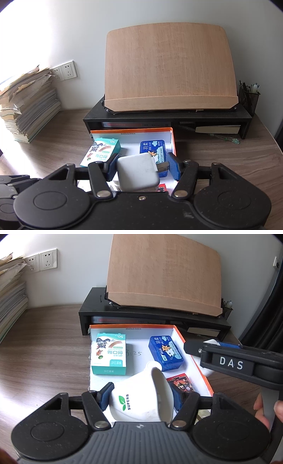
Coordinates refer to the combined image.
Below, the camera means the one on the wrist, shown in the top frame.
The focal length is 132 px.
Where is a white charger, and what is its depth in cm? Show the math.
Location: (136, 171)
Endpoints: (117, 176), (157, 170)
Size in the image = √((157 - 117)² + (176 - 170)²) = 40 px
True size ≈ 3.5 cm
Depth = focal length × true size / size in the image = 132 × 3.5 / 40 = 11.6 cm
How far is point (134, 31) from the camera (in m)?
0.34
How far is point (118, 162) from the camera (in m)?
0.12
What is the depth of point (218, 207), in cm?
4.2
